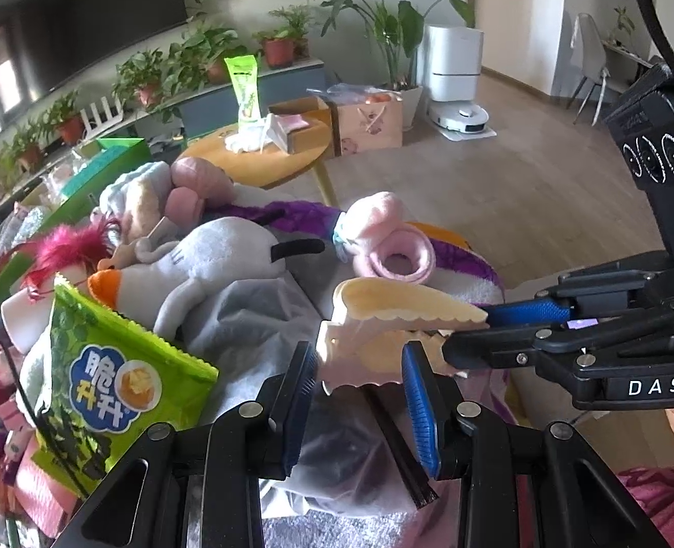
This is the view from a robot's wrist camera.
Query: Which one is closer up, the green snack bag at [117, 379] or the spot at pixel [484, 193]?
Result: green snack bag at [117, 379]
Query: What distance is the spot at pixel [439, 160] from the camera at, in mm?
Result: 1288
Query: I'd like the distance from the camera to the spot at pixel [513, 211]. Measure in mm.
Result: 1037
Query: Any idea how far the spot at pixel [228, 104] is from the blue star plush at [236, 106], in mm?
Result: not in frame
